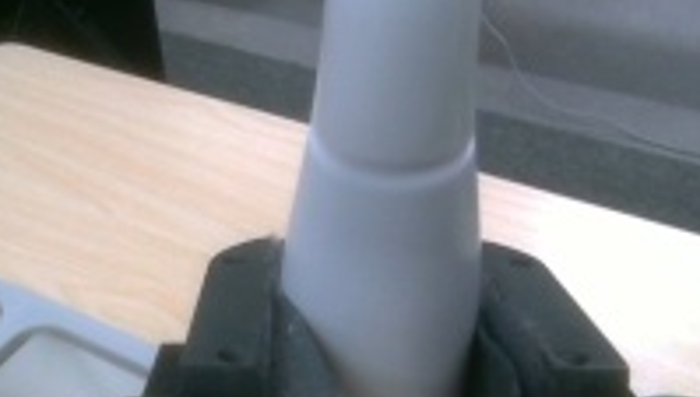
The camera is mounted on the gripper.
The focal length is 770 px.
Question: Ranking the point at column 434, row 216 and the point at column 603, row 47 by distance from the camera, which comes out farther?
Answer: the point at column 603, row 47

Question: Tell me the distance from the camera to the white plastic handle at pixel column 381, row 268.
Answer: approximately 8.2 centimeters

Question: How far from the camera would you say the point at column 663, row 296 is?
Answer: approximately 32.5 centimeters

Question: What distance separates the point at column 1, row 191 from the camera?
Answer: approximately 39.2 centimeters

